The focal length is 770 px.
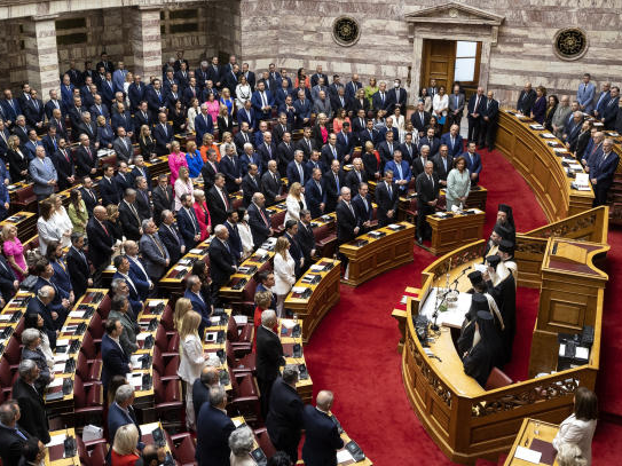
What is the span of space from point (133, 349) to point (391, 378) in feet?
11.4

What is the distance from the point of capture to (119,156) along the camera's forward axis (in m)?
15.2

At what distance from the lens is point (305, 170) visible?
48.5ft

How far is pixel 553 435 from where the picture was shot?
761cm

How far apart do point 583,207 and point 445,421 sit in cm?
563

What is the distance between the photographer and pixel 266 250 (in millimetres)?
12363

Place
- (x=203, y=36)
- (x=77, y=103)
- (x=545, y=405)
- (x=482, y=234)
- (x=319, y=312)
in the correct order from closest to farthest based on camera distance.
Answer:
(x=545, y=405) → (x=319, y=312) → (x=482, y=234) → (x=77, y=103) → (x=203, y=36)

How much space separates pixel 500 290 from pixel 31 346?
18.7 ft

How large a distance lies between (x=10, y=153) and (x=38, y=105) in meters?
3.08

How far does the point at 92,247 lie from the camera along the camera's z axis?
11557 millimetres

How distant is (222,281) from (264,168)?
4.32 meters

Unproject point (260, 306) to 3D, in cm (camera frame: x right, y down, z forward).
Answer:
(-58, 84, 881)

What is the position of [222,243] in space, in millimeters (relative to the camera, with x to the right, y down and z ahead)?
(-1305, 151, 11238)

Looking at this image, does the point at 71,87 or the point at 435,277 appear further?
the point at 71,87

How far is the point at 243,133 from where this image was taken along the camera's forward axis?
620 inches

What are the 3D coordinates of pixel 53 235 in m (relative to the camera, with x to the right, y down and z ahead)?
(-3.95, 0.04, 11.47)

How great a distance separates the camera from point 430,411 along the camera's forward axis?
9.29 metres

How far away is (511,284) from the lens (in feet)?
32.8

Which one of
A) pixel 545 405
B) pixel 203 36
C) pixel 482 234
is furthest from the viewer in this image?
pixel 203 36

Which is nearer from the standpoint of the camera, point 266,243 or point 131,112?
point 266,243

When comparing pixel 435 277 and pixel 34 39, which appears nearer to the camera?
pixel 435 277

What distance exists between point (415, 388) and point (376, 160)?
22.0ft

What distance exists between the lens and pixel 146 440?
7715 millimetres
